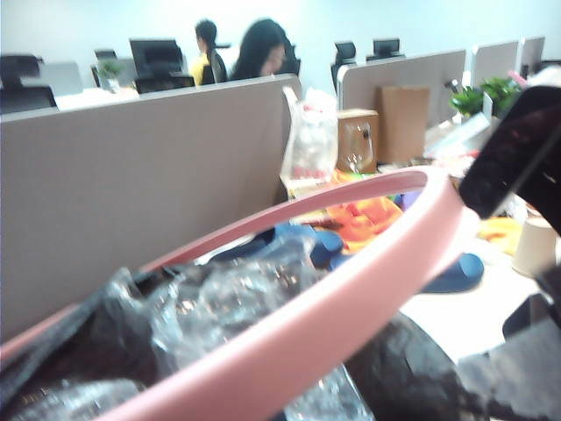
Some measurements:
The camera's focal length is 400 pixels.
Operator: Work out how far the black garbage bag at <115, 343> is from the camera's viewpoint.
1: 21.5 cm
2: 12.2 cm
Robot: 1: 21.5 cm
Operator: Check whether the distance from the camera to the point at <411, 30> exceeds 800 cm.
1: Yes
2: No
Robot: 2: No
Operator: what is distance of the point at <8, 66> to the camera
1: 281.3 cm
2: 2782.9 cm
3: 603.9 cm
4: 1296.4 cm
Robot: 1: 281.3 cm
